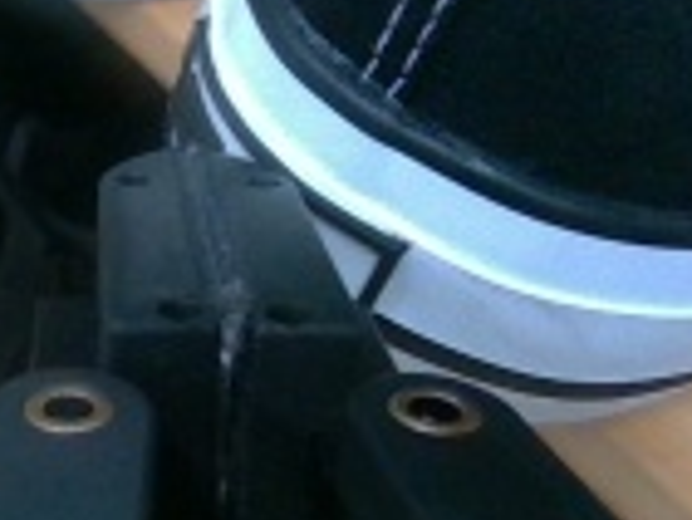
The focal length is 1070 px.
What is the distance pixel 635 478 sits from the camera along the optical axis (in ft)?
0.43

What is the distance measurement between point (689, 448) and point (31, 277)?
0.13m

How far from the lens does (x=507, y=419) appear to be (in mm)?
79

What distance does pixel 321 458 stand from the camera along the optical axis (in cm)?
8.2

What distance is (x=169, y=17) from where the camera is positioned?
14.9 centimetres

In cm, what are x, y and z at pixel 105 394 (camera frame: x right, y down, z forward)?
(-1.7, 1.0, 7.5)

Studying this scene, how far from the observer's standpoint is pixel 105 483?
6.7cm

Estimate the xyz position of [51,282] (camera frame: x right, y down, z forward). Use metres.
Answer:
(-0.059, 0.005, 0.208)

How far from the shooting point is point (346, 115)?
11.9cm

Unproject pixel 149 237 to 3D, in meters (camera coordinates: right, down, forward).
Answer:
(-0.017, -0.002, 0.092)

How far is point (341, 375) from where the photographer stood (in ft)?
0.27

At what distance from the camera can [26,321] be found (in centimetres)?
22.0

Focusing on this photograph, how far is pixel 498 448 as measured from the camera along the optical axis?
7.5 centimetres
